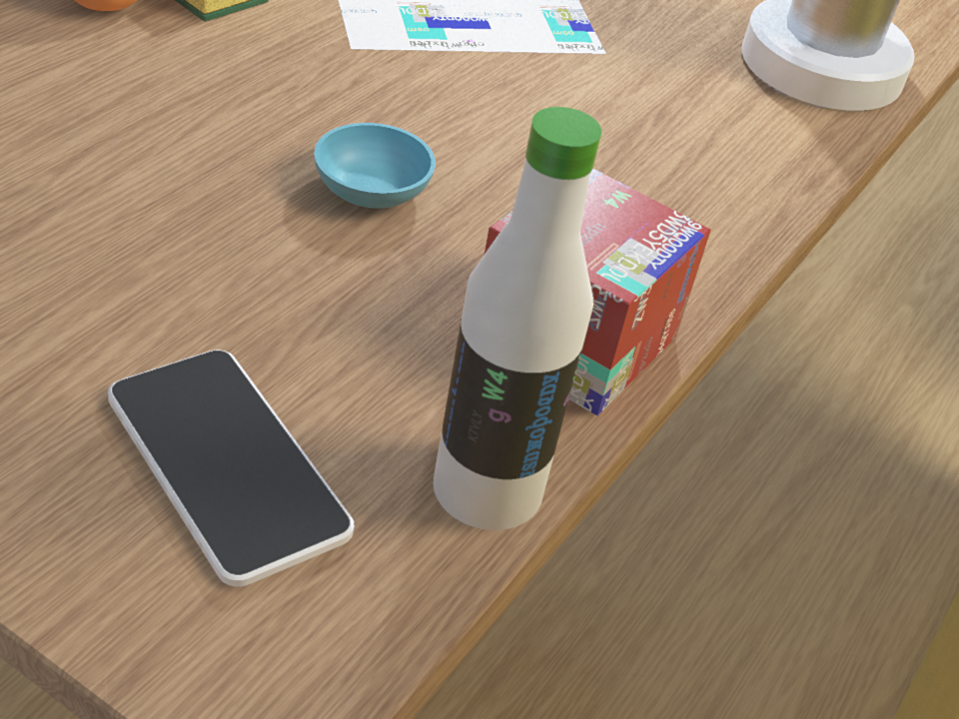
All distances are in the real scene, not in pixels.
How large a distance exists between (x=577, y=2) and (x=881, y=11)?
25.5cm

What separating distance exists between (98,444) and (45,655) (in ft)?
0.43

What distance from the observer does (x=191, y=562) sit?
64.6 cm

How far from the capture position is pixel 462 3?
3.613 ft

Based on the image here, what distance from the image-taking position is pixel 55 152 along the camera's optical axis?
2.863ft

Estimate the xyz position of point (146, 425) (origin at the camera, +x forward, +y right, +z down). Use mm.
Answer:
(696, -177, 35)

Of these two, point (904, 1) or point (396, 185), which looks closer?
point (396, 185)

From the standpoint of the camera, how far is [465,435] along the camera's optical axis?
0.65 meters

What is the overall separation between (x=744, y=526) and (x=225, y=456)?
1.22 meters

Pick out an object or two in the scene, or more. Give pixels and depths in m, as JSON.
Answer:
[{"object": "bowl", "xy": [374, 164], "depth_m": 0.905}]

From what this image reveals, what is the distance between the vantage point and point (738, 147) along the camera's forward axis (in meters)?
1.00

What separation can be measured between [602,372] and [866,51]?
47.2 cm

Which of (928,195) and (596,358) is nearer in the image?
(596,358)

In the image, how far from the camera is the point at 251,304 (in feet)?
2.59

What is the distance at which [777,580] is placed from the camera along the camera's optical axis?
5.666ft

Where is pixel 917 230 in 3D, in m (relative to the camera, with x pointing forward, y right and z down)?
(2.376, 0.794, -0.234)

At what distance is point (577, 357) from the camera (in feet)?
2.05

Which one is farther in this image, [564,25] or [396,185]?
[564,25]
